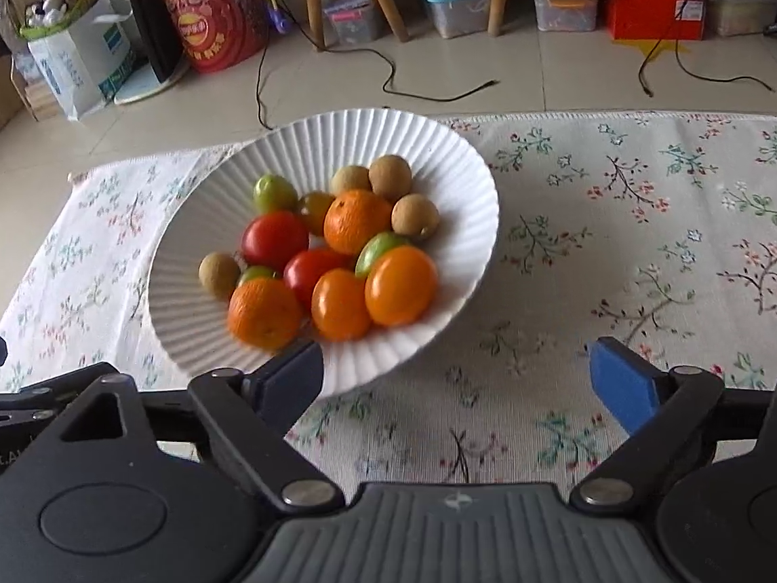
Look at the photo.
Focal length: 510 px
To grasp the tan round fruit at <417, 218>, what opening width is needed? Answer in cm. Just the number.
2.5
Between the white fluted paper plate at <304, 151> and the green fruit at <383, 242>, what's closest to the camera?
green fruit
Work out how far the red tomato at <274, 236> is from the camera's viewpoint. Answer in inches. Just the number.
10.6
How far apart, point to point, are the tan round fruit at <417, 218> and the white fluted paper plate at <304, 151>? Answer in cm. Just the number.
11.8
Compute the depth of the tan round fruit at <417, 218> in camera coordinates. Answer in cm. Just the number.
25.7
